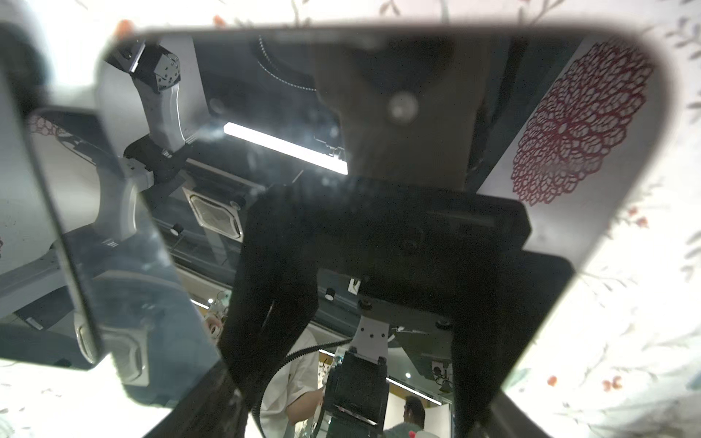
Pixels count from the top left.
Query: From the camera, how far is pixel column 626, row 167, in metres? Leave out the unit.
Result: 0.095
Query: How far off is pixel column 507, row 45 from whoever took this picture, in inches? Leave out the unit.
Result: 3.2
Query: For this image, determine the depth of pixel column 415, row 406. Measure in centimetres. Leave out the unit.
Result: 15.0
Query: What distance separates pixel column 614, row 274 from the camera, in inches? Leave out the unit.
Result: 4.4
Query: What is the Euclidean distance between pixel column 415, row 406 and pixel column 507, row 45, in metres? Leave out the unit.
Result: 0.177
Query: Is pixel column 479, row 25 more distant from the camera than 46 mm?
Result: yes
